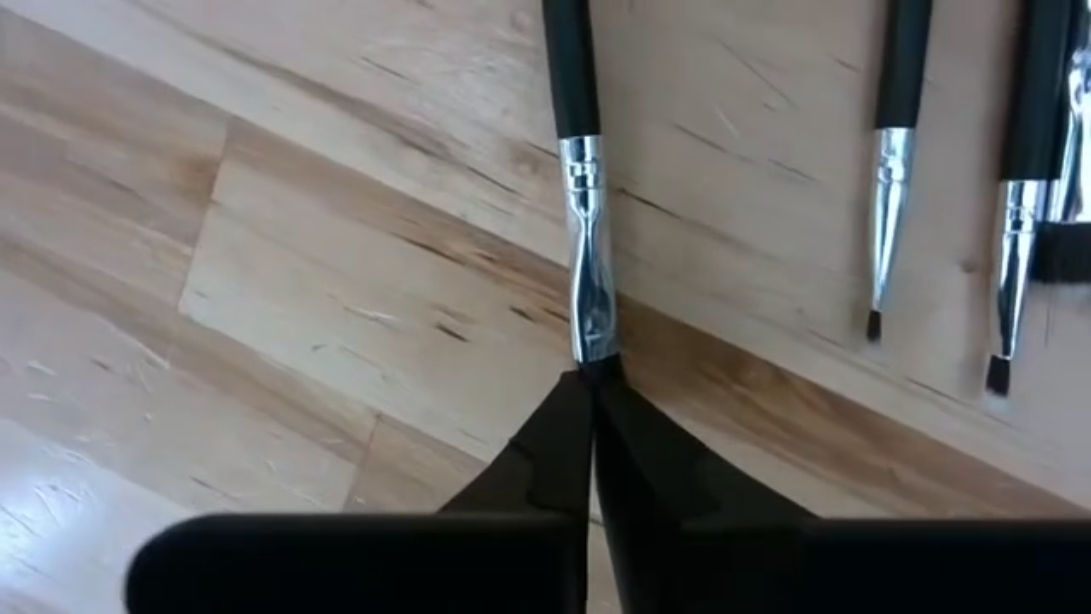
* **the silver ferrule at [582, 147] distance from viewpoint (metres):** 0.094
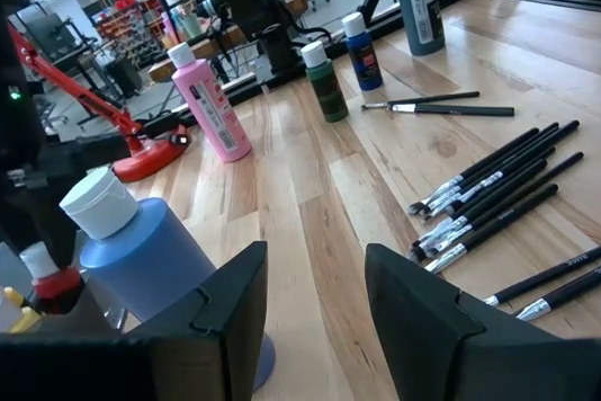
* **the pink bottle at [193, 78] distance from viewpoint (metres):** 0.449
